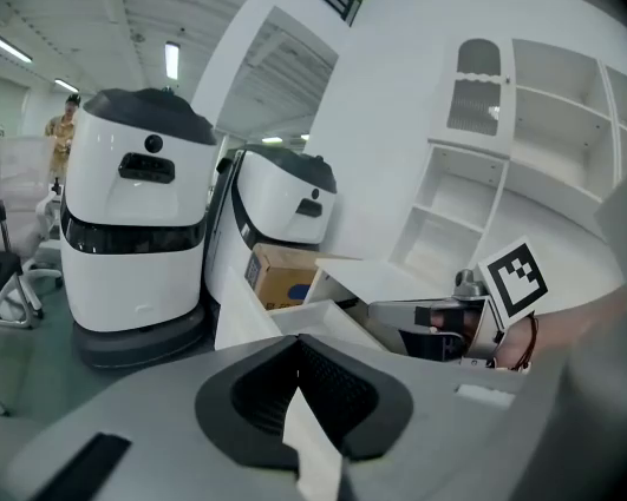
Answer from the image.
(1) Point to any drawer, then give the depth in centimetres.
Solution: (327, 324), 49.9 cm
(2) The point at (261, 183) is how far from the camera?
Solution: 70.4 cm
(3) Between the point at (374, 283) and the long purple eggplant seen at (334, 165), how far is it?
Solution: I don't see any long purple eggplant in this image.
